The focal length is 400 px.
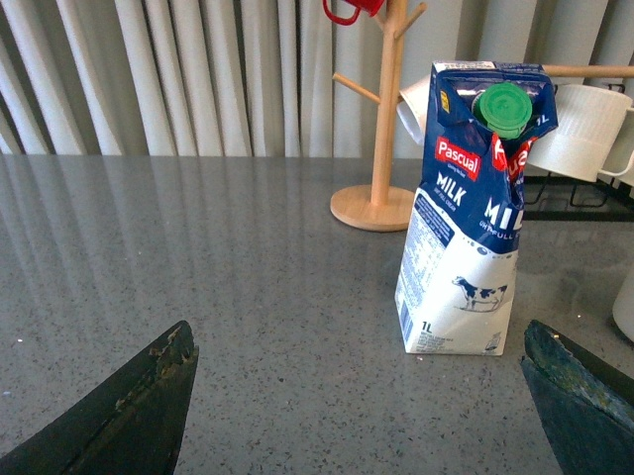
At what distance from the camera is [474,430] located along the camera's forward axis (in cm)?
24.5

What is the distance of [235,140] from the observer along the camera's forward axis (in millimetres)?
716

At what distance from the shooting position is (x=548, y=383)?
87 mm

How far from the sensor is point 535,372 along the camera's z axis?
9.2 centimetres

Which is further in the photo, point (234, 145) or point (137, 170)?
point (234, 145)

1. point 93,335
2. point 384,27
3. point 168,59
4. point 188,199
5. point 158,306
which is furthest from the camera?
point 168,59

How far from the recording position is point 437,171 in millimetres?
275

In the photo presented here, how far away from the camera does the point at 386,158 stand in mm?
484

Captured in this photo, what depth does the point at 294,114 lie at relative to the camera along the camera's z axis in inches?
27.28

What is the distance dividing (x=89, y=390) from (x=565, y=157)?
521 millimetres

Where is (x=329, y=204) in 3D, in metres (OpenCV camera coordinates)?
(0.017, -0.055, 0.554)

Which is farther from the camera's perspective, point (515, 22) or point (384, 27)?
point (515, 22)

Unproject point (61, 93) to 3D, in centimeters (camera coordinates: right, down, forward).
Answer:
(-44.8, -26.4, 68.6)

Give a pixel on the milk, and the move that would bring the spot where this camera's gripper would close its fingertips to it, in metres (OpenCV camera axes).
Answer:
(471, 212), offset (0.085, -0.041, 0.139)

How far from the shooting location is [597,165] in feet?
1.50

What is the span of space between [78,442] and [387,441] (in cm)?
21.3

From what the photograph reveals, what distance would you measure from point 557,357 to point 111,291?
1.227 feet

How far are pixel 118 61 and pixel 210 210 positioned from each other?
1.176 feet
